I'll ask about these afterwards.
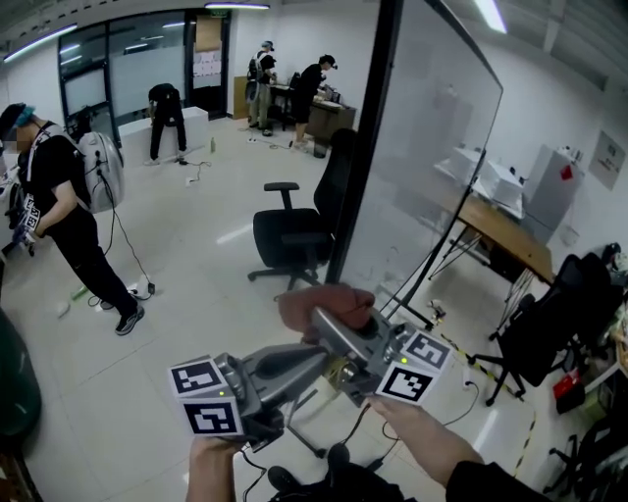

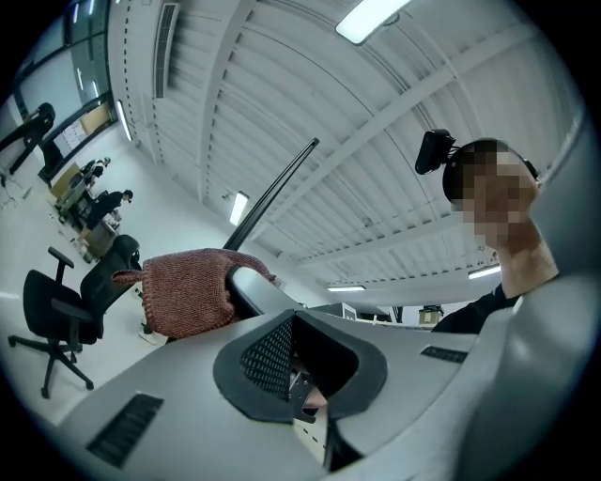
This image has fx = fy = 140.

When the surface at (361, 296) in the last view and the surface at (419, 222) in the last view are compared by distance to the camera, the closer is the surface at (419, 222) in the last view.
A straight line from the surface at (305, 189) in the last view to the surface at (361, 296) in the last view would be 12 feet long.
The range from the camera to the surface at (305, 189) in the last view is 6 feet.
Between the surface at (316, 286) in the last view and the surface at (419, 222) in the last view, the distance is 12 feet.
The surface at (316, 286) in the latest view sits 15 feet from the camera.
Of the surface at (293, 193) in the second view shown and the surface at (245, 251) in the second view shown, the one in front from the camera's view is the surface at (293, 193) in the second view shown.
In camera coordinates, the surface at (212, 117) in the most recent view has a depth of 5 feet.
